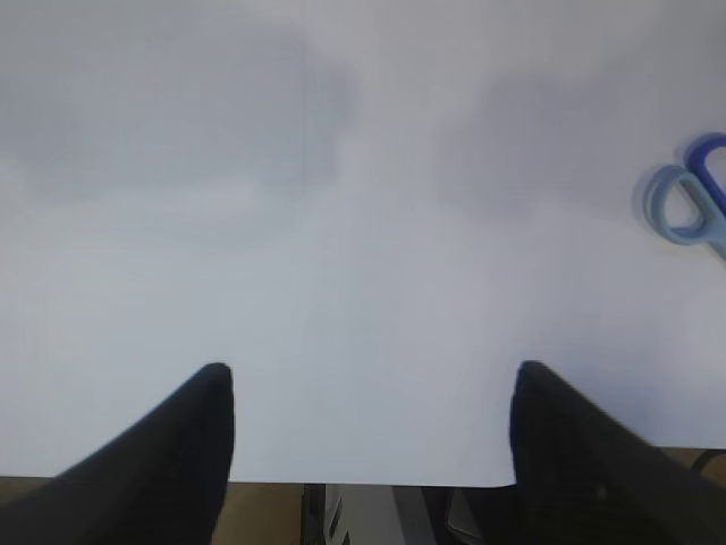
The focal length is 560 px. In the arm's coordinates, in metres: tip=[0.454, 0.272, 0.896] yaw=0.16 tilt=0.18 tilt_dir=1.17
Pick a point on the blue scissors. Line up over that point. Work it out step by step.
Blue scissors: pixel (694, 178)
Where the gripper would land: (342, 264)
Gap right in the image ~ 0.152 m
Gap up in the image ~ 0.037 m
Image right, in the arm's axes = (cos(yaw), sin(yaw)) = (cos(0.16), sin(0.16)) = (0.987, 0.159)
Image up, in the arm's axes = (-sin(yaw), cos(yaw)) = (-0.159, 0.987)
Move = gap right * image right + gap up * image up = 0.152 * (0.987, 0.159) + 0.037 * (-0.159, 0.987) = (0.144, 0.061) m
New position = tip + move = (0.454, 0.272) + (0.144, 0.061) = (0.598, 0.333) m
Distance to move = sqrt(0.144**2 + 0.061**2) = 0.156 m
Already lined up (within 0.02 m)? 0.156 >= 0.02, so no
